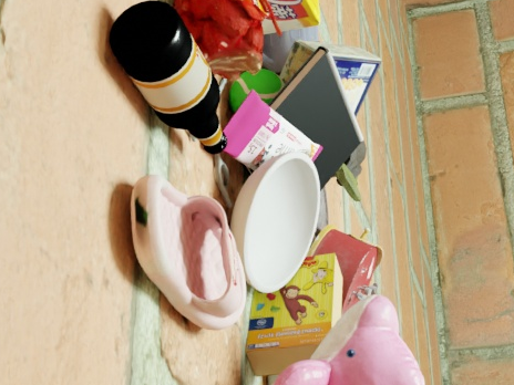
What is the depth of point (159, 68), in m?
0.824
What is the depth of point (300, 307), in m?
1.058
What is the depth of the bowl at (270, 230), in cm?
105.8
